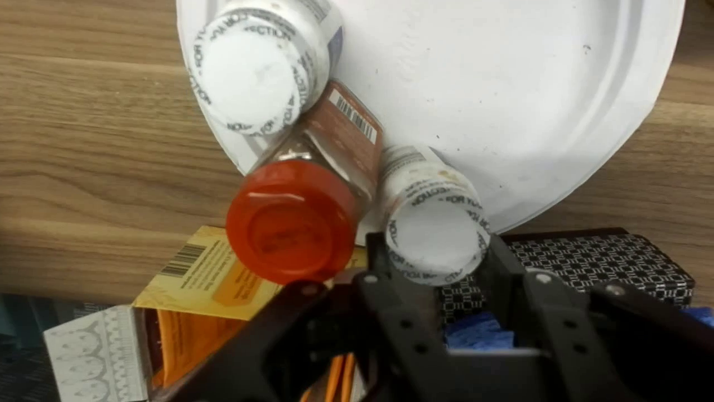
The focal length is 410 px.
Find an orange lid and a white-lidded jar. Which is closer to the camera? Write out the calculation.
Orange lid: at (291, 219), depth: about 12.2 cm
White-lidded jar: at (435, 222), depth: about 14.2 cm
Compare the depths: 12.2 < 14.2
Answer: orange lid
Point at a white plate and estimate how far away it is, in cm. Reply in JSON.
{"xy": [514, 82], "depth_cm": 20.8}
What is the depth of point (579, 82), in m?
0.21
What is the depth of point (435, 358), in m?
0.09
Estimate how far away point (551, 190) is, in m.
0.23
